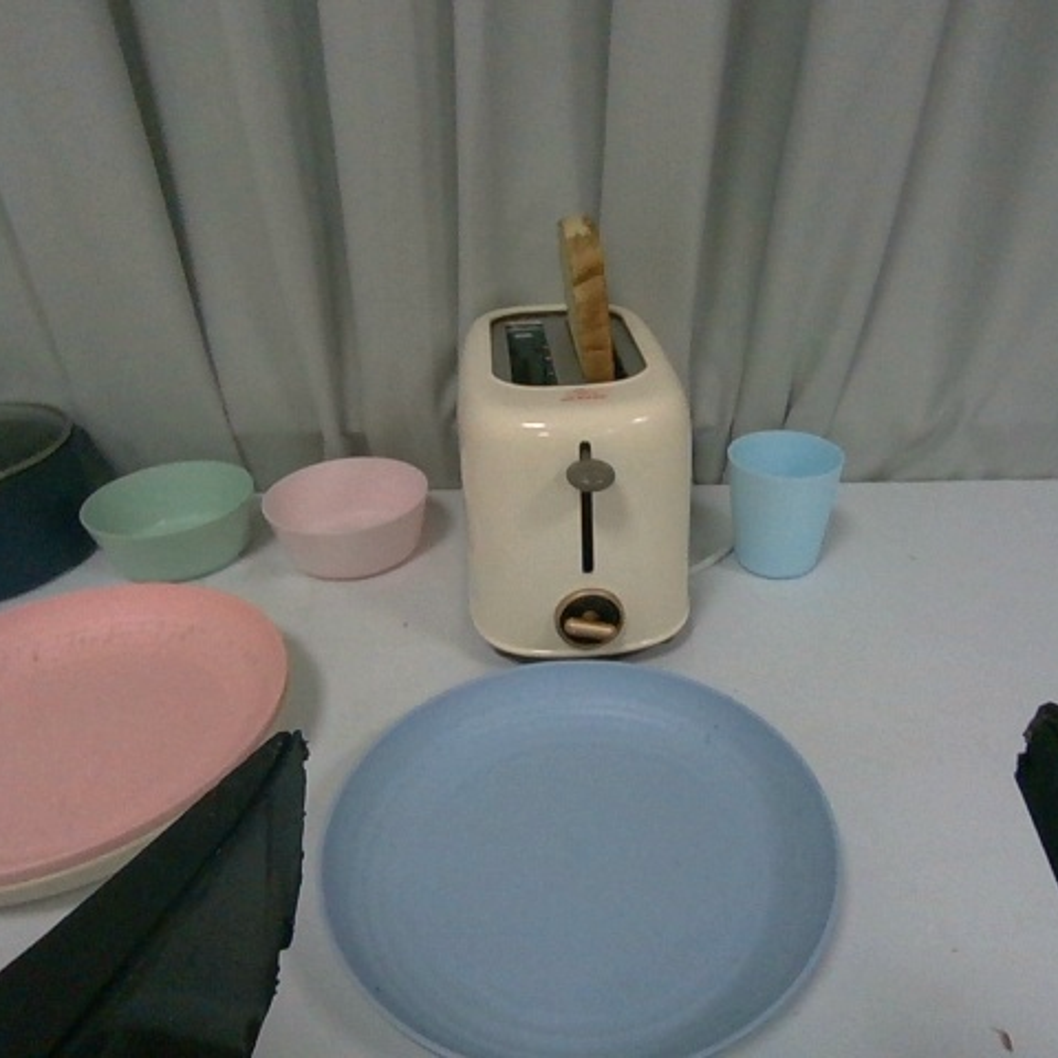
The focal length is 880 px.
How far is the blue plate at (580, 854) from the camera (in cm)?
37.5
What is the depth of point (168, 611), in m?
0.543
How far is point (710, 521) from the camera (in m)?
0.664
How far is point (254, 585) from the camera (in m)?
0.606
